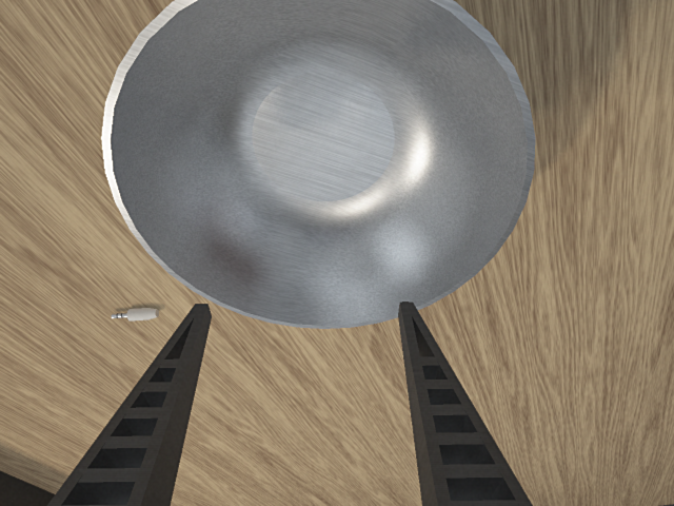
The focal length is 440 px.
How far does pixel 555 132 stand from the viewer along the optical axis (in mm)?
225

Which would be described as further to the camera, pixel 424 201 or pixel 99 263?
pixel 99 263

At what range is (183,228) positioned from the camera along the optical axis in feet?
0.73

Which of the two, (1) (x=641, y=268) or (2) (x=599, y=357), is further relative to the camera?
(2) (x=599, y=357)

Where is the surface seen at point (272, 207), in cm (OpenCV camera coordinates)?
(-3.7, -2.6, 25.0)

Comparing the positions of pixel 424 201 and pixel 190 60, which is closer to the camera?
pixel 190 60

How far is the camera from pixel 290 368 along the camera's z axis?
37.5 cm

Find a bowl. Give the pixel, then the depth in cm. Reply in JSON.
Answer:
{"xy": [318, 153], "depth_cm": 22.9}

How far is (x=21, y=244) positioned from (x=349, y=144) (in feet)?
0.72

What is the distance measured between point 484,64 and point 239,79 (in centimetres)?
10.7

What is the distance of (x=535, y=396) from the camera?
40.7cm

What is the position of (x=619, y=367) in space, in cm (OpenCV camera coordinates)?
(24.1, 9.7, 37.3)

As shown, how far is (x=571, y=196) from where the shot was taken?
0.25 meters

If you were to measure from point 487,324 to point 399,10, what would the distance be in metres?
0.24

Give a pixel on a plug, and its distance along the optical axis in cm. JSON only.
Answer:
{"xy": [138, 314], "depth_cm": 31.5}

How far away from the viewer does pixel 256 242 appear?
0.820ft

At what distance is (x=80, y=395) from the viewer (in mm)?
408

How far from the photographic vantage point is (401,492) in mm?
576

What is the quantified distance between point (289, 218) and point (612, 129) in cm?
17.7
